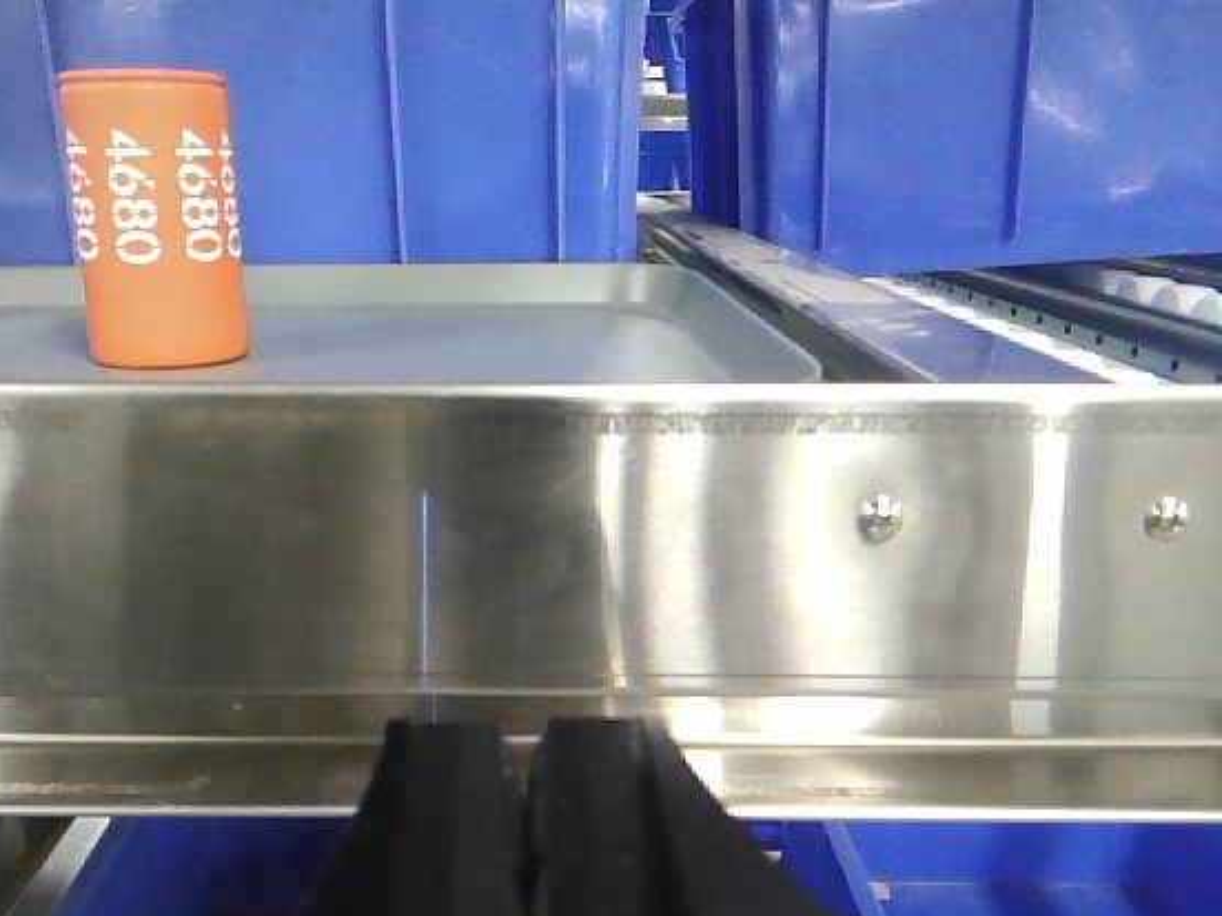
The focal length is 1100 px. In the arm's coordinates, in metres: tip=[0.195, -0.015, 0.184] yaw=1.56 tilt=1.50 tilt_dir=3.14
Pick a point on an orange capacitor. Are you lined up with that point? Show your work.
Orange capacitor: at (154, 216)
Spot straight below the gripper: (513, 768)
Gap right in the picture ≈ -0.094 m
Gap up in the picture ≈ 0.208 m
Picture right, in the arm's axes = (cos(yaw), sin(yaw)) = (cos(1.56), sin(1.56)) = (0.011, 1.000)
Picture up, in the arm's axes = (-sin(yaw), cos(yaw)) = (-1.000, 0.011)
Move = gap right * picture right + gap up * picture up = -0.094 * (0.011, 1.000) + 0.208 * (-1.000, 0.011) = (-0.209, -0.092) m
Goal = tip + move = (0.195, -0.015) + (-0.209, -0.092) = (-0.014, -0.107) m
Length of the move = sqrt((-0.209)^2 + (-0.092)^2) = 0.228 m
Lined up (within 0.02 m)? 0.228 >= 0.02, so no
